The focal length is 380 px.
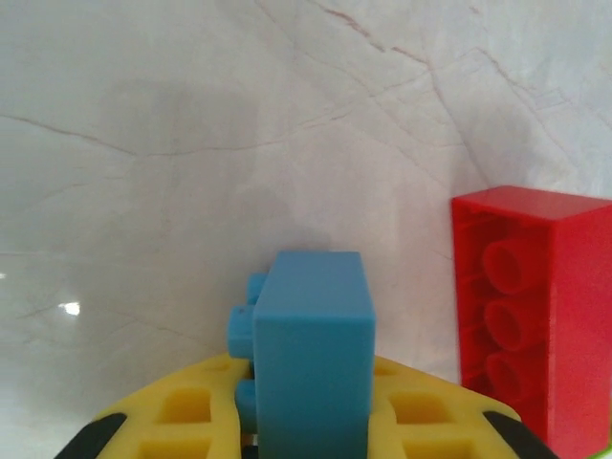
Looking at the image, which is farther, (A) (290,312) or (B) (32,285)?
(B) (32,285)

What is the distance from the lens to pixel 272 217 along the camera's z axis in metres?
0.088

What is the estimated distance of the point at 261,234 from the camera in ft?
0.289

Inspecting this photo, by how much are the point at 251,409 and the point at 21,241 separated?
56mm

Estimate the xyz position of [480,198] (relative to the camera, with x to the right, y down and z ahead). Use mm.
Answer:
(46, -8, 96)

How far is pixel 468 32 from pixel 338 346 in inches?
3.26

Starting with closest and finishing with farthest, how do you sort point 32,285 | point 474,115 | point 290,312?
point 290,312 → point 32,285 → point 474,115

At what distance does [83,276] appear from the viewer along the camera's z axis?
7.9 cm

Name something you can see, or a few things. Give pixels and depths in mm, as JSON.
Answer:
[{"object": "red brick", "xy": [536, 316], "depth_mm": 81}, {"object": "small blue brick", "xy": [310, 349], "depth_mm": 57}]

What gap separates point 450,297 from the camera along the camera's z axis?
0.108 metres

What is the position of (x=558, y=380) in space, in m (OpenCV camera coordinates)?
(0.057, 0.033, 0.082)

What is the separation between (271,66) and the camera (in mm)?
81

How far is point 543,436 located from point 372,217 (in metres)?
0.064

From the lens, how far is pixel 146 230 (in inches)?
3.18

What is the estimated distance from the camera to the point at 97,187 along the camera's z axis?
76 mm

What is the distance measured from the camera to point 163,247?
8.3 cm

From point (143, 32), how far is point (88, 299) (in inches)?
2.21

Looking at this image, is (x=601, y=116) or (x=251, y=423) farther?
(x=601, y=116)
